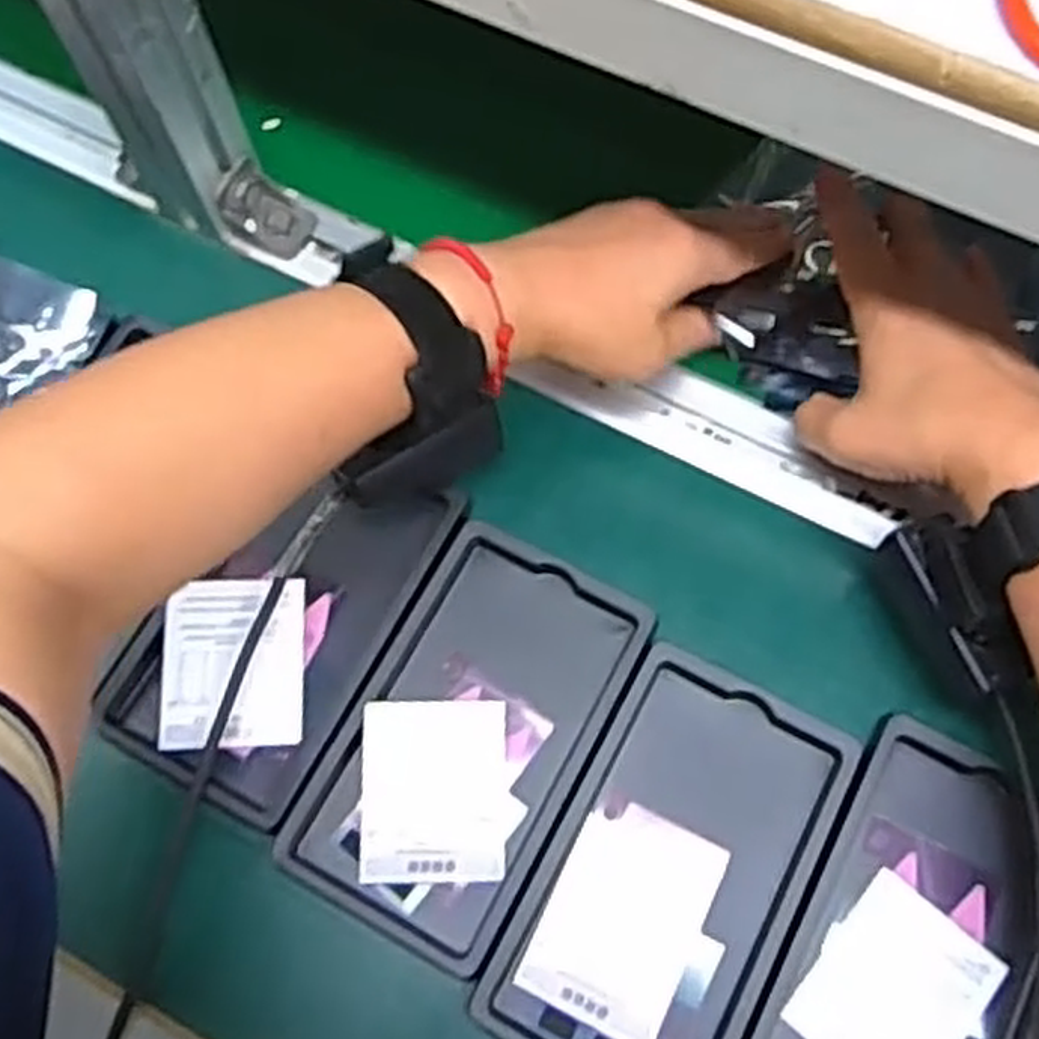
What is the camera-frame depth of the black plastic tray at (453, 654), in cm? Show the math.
Edge pixels: (571, 570), (365, 914)
True size across the view ≈ 16.3 cm
Size in the image = √((571 − 365)² + (914 − 570)²) = 401 px
Focal length ≈ 1110 px
Depth = focal length × true size ÷ size in the image = 1110 × 16.3 ÷ 401 = 45.1 cm
